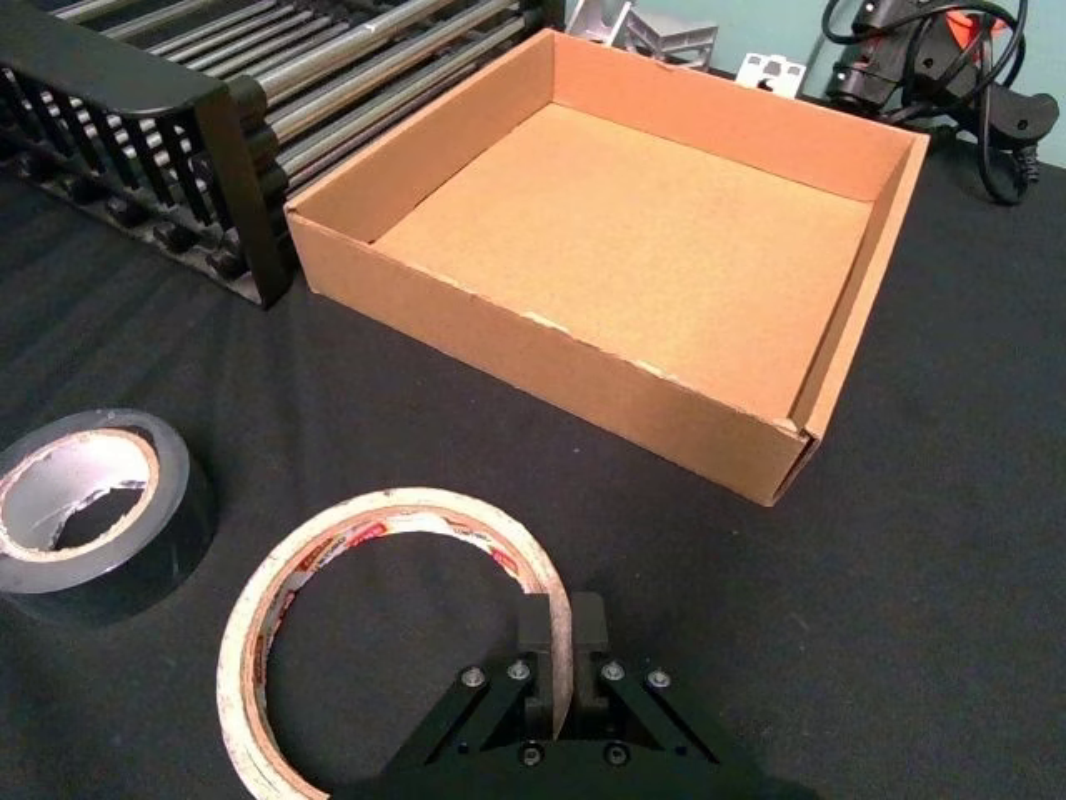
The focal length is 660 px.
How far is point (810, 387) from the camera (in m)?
0.225
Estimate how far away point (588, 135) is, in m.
0.356
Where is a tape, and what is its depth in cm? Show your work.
Pixel: (90, 454)
Edge pixels: (107, 410), (107, 622)
Span in pixels = 622 - 410 = 212 px
Physical span ≈ 6.3 cm
Depth = focal length · physical span / span in pixels = 660 · 6.3 / 212 = 19.6 cm
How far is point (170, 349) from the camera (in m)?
0.250
